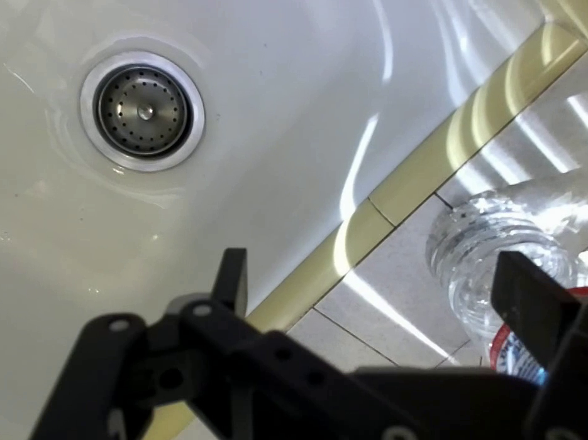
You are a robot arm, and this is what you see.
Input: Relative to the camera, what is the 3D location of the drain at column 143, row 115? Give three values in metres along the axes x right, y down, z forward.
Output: (-0.131, -0.095, 0.435)
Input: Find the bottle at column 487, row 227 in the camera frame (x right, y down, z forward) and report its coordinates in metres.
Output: (0.112, 0.006, 0.252)
